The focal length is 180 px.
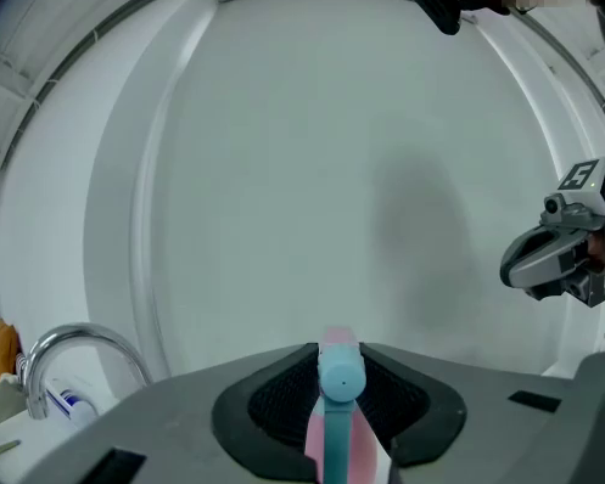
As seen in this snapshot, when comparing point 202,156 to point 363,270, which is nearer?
point 363,270

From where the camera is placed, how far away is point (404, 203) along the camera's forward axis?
0.381 m

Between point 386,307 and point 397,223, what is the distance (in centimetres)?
19.4

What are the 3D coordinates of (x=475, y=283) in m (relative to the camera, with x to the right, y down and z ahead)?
(0.442, 0.104, 0.343)

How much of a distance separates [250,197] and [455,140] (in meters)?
0.581

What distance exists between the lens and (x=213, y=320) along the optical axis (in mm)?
400

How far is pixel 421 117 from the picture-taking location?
39.8 cm

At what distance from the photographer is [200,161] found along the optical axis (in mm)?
444

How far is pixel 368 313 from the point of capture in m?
0.372

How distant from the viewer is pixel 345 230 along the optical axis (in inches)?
15.34

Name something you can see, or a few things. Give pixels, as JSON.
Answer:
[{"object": "bottle", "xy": [358, 456]}]

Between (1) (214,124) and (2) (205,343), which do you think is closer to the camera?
(2) (205,343)

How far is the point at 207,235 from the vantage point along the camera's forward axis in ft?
1.380

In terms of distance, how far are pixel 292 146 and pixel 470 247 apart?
0.514 metres

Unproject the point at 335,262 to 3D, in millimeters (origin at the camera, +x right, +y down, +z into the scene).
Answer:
(70, 43, 387)

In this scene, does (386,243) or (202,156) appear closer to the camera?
(386,243)

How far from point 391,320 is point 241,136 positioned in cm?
58.1

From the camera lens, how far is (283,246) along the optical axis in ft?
1.315
